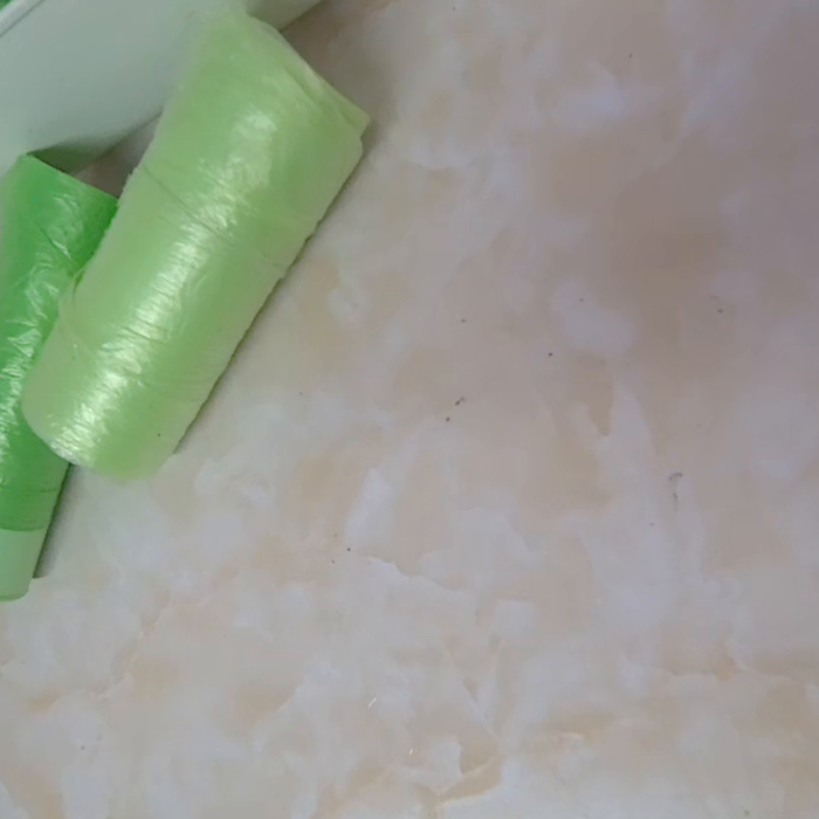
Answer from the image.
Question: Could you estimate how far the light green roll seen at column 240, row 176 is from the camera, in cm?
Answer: 22.5 centimetres

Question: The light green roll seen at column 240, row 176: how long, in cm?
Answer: 13.2 centimetres

